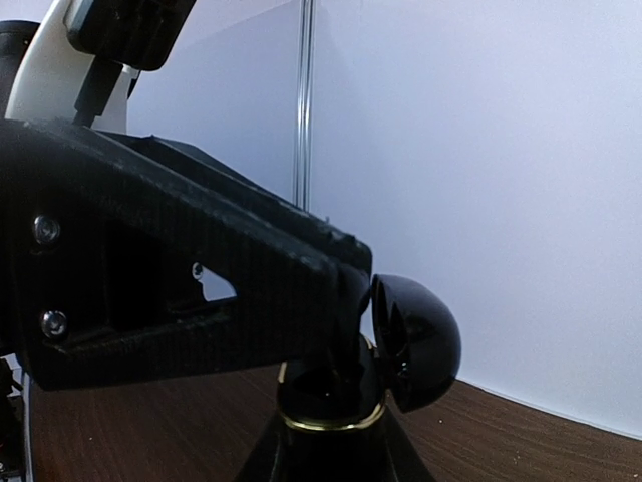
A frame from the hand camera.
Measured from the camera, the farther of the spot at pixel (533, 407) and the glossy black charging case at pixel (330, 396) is the spot at pixel (533, 407).
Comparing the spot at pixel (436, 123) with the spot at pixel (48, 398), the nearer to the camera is the spot at pixel (48, 398).
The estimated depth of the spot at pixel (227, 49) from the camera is 696 mm.
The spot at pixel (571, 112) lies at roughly 434 mm from the camera.
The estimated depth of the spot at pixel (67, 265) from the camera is 60 mm.
